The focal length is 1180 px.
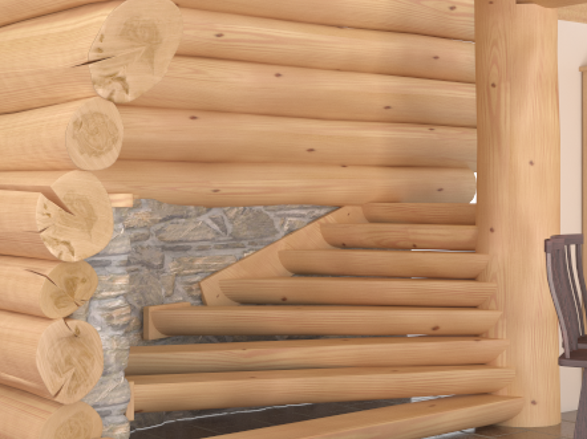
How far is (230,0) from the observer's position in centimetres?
788

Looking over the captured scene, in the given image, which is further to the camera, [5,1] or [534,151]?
[534,151]

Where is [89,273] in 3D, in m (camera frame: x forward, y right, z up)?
(5.92, -1.03, -0.27)

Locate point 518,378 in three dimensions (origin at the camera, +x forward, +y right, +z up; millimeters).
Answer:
(7730, 1459, -1033)

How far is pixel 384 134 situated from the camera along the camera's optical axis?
8.78 m

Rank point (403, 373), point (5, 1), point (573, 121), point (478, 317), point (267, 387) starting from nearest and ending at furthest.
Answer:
point (5, 1) → point (267, 387) → point (403, 373) → point (478, 317) → point (573, 121)

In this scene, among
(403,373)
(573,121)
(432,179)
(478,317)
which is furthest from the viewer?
(432,179)

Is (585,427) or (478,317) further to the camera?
(478,317)

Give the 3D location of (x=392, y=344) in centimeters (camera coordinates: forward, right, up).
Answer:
(748, 62, -79)

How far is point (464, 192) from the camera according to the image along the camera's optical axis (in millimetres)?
9332

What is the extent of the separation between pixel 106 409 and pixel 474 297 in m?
2.83

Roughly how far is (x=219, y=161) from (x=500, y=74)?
1.95m

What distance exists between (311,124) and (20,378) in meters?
3.24

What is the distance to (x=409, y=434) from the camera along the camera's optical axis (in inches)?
275

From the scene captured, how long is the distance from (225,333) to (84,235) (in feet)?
6.57

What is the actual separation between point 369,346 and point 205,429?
119 cm

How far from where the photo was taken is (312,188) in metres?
8.38

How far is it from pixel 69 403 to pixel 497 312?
3.14m

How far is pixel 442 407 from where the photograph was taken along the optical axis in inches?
287

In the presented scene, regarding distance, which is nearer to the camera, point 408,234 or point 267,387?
point 267,387

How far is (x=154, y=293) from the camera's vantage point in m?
7.64

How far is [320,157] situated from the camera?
8.42 meters

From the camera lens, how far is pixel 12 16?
6.28m
